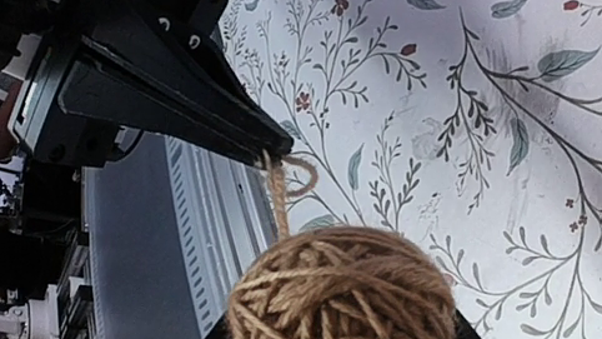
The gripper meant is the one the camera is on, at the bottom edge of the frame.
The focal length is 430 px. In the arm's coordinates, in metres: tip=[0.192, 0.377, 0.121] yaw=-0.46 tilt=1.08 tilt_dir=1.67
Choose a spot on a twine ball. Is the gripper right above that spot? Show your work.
Twine ball: pixel (341, 313)
Going straight down, the gripper lands at: (342, 328)
Gap right in the image ≈ 0.022 m
Gap up in the image ≈ 0.007 m
Image right, in the arm's axes = (cos(yaw), sin(yaw)) = (cos(-0.46), sin(-0.46)) = (0.896, -0.444)
Image up, in the arm's axes = (-sin(yaw), cos(yaw)) = (0.444, 0.896)
Move = gap right × image right + gap up × image up = 0.022 × (0.896, -0.444) + 0.007 × (0.444, 0.896) = (0.023, -0.003) m
Goal = tip + move = (0.192, 0.377) + (0.023, -0.003) = (0.215, 0.374) m
Length of the move = √(0.023² + (-0.003)²) = 0.023 m
Lined up (within 0.02 m)? 0.023 ≥ 0.02, so no
